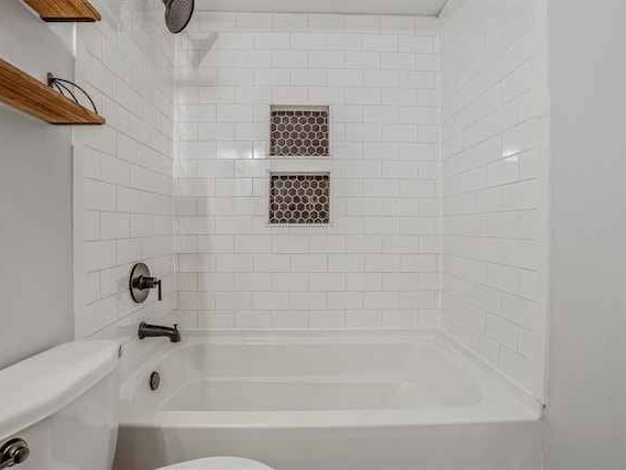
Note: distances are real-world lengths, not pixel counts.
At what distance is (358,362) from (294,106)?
1480 mm

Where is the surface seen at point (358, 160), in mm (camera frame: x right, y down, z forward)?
(253, -422, 1947)

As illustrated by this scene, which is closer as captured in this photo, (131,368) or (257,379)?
(131,368)

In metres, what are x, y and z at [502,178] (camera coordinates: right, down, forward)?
(0.74, -0.22, 1.37)

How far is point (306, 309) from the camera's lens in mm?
1941

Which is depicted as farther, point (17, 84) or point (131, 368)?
point (131, 368)

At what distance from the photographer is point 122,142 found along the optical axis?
133 centimetres

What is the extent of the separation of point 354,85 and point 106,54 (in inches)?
48.6

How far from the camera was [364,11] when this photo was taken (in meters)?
1.92

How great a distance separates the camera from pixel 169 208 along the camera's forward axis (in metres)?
1.86

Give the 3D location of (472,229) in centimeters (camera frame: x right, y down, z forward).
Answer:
(74, -2, 161)

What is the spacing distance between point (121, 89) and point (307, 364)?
1.58 meters

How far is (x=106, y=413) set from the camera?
2.84ft

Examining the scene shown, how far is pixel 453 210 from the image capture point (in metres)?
1.81

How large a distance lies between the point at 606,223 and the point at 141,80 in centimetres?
186

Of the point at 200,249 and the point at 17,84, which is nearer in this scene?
the point at 17,84

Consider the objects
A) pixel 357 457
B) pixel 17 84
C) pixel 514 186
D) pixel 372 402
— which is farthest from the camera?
pixel 372 402

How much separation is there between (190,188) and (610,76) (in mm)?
1835

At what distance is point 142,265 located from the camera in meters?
1.46

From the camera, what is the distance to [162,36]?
5.68ft

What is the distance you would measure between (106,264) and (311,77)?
1433 millimetres

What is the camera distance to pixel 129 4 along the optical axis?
55.3 inches

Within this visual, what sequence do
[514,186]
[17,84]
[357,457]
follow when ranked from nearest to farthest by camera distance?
[17,84]
[357,457]
[514,186]
